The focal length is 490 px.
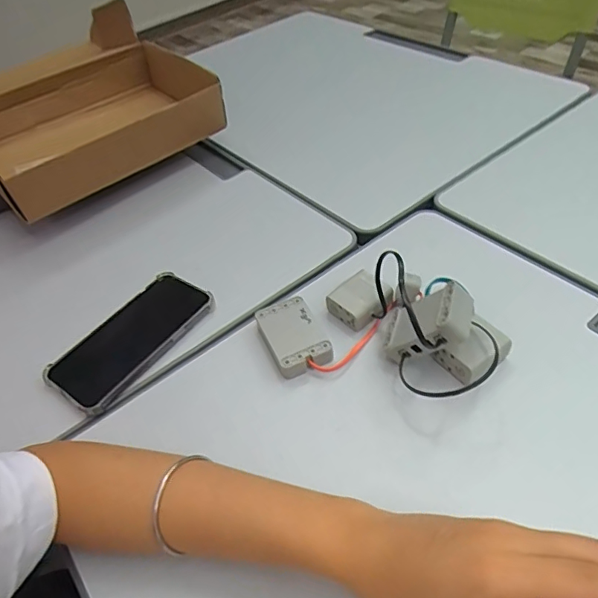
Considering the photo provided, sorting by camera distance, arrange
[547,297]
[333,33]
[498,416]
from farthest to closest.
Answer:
1. [333,33]
2. [547,297]
3. [498,416]

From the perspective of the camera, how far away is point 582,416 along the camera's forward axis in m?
0.391

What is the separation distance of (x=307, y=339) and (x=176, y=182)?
366 millimetres

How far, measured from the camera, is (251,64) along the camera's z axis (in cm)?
106.2

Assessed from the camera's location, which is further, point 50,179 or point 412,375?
point 50,179

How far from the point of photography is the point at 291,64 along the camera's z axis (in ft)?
3.667

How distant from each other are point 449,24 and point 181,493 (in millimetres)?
1662

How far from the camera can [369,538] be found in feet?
0.925

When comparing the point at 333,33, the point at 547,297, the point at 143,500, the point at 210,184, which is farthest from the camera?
the point at 333,33

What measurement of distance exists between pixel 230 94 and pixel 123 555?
1.005 m

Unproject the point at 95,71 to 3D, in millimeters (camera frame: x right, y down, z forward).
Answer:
(-322, -360, 780)

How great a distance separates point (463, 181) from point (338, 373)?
1.060 ft

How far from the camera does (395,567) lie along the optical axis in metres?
0.261

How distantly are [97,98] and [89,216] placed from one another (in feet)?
0.792

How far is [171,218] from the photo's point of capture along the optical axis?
620 mm

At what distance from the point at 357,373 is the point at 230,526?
0.184m

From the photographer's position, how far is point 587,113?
68.3 cm

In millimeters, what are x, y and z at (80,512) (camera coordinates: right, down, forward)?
(-142, 139, 320)

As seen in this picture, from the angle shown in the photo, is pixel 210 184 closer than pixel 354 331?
No

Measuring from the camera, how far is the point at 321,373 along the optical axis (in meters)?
0.443

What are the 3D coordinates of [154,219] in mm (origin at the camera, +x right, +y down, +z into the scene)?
(-182, -99, 618)

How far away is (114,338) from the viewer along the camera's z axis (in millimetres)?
509
